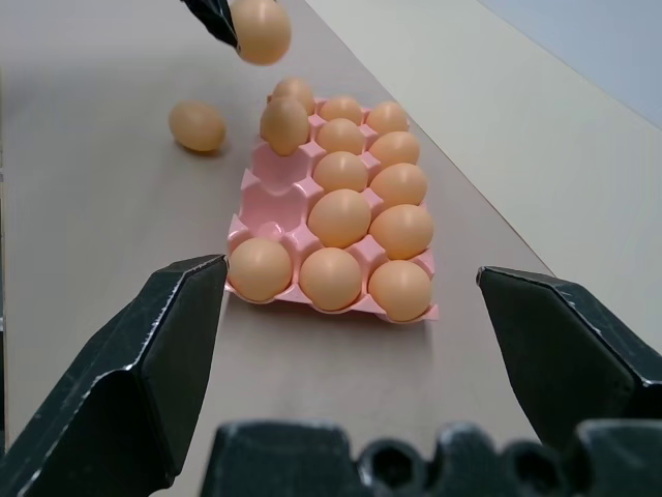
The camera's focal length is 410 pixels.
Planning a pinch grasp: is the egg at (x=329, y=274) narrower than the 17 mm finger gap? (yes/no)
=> No.
